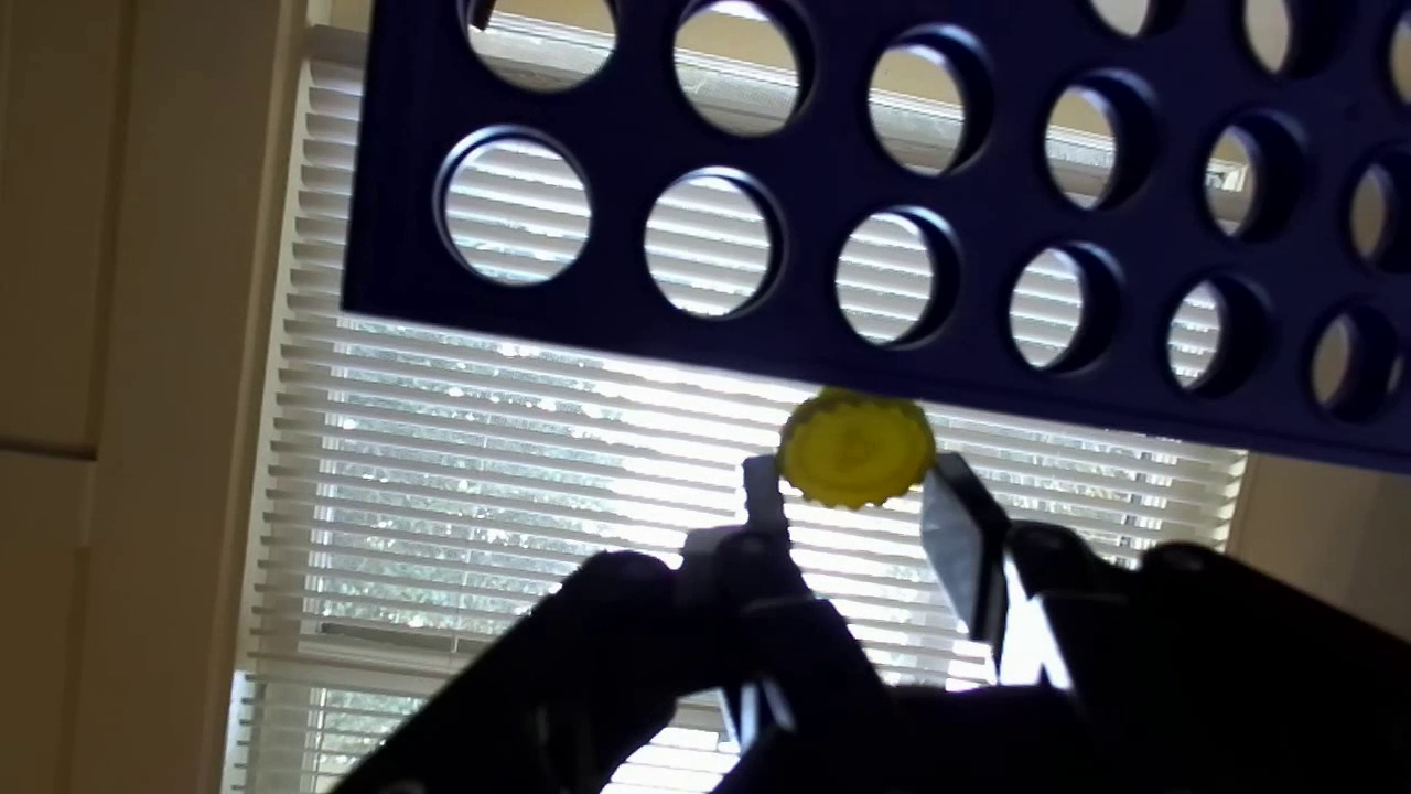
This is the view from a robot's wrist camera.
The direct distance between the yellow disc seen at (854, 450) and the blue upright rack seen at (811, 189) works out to 5.2cm.
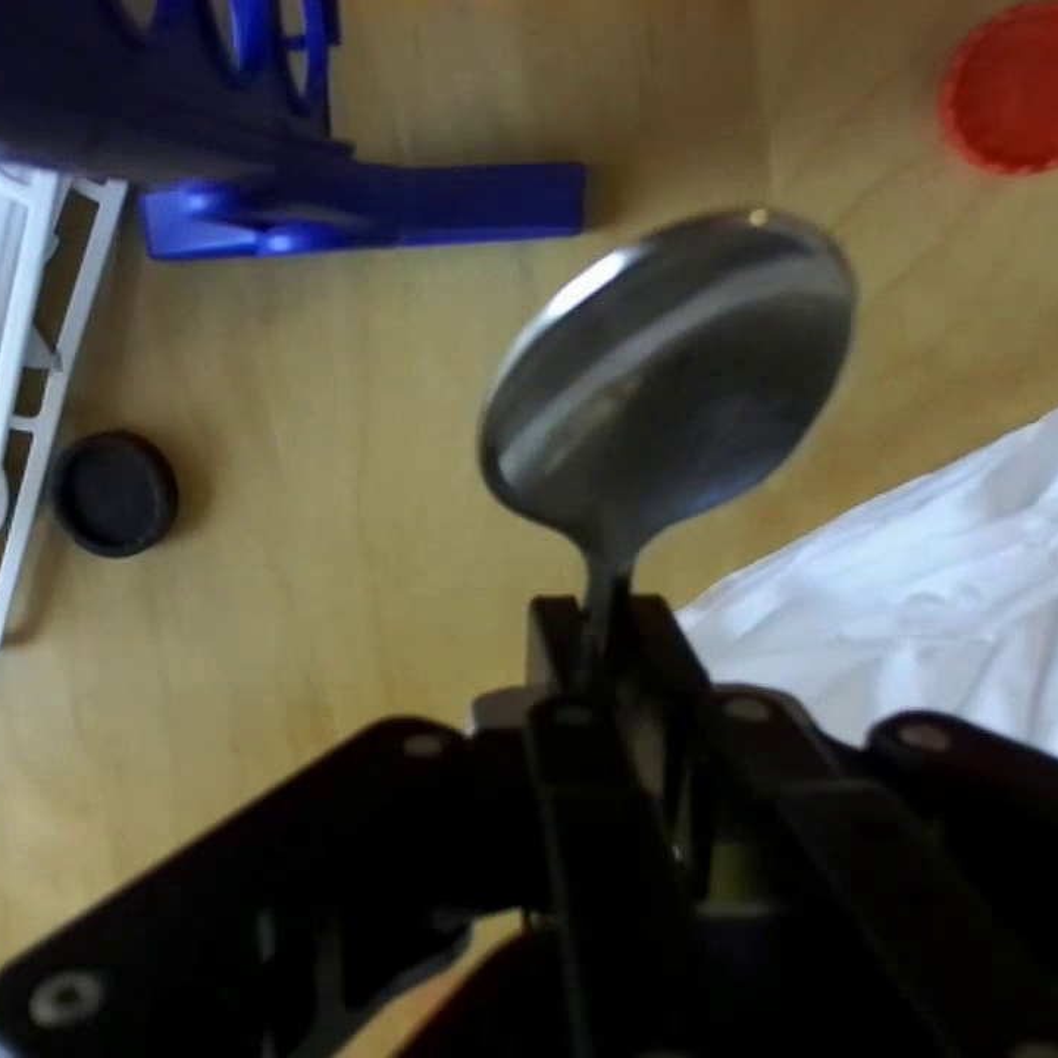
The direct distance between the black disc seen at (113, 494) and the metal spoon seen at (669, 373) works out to 17.0cm.
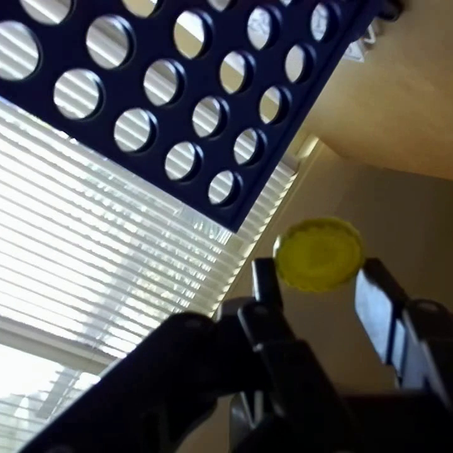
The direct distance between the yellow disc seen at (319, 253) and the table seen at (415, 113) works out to 50.9cm.
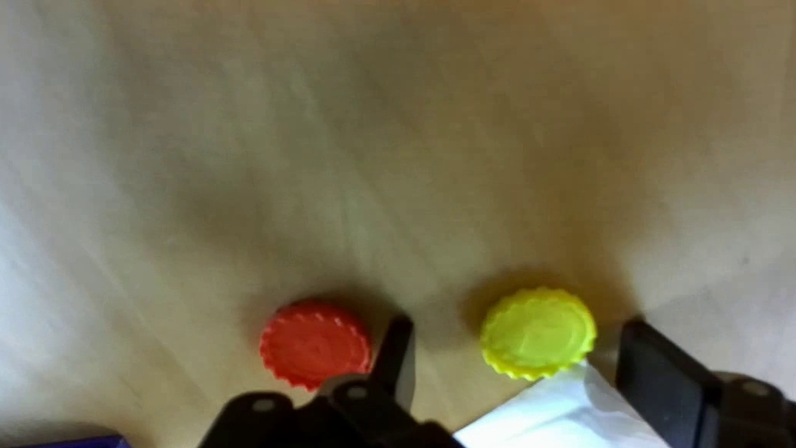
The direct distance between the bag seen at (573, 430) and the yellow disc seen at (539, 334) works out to 3.8cm.
